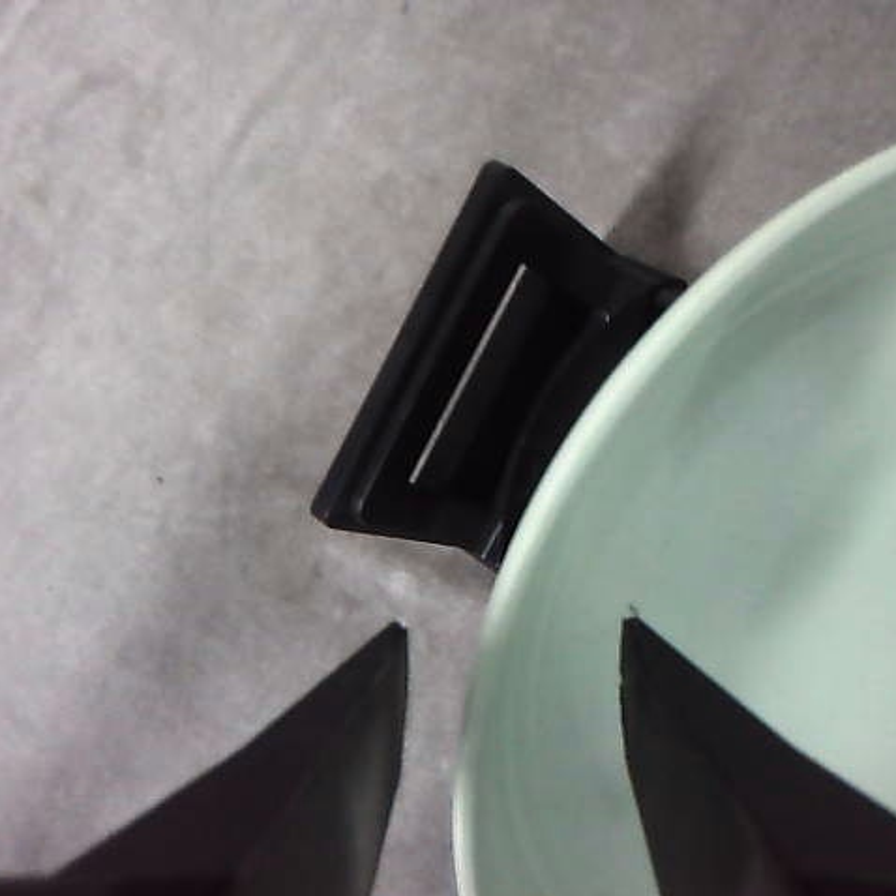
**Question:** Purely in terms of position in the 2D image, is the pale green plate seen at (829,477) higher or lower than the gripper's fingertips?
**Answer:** In the 2D image, the pale green plate seen at (829,477) appears higher than the gripper's fingertips.

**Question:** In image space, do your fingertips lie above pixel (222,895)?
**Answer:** Yes.

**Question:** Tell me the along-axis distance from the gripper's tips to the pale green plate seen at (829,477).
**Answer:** Roughly 4.4 centimeters.

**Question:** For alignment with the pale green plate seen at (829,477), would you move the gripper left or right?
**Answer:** The pale green plate seen at (829,477)? right.

